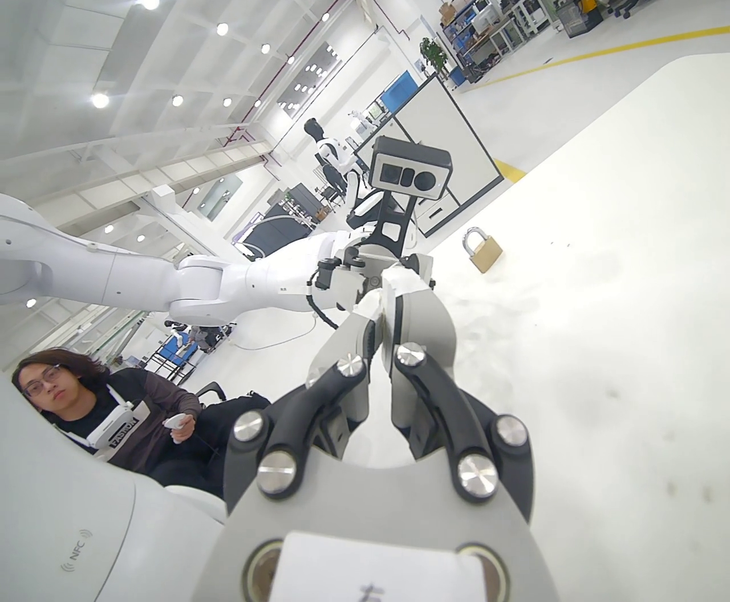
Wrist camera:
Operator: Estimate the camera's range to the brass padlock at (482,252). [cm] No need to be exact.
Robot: Maybe 38 centimeters.
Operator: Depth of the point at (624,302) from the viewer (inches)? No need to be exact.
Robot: Somewhere near 9 inches.
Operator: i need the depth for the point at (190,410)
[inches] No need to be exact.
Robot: Somewhere near 43 inches.
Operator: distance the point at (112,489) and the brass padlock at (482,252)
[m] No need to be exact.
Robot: It's about 0.55 meters.
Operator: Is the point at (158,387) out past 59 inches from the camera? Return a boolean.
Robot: False
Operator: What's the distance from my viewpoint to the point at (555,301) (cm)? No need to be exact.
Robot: Its depth is about 28 centimeters.
